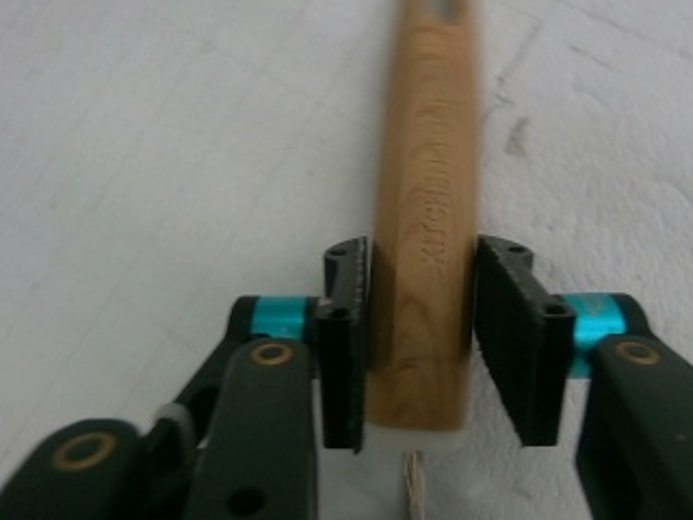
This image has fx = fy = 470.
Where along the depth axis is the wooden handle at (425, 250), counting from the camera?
Looks like 0.092 metres.
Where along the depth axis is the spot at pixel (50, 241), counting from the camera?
Looks like 0.131 metres.
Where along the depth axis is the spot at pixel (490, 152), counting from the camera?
Looks like 0.116 metres.
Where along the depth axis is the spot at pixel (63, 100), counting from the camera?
Looks like 0.136 metres.
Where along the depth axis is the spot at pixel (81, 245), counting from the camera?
Looks like 0.129 metres.
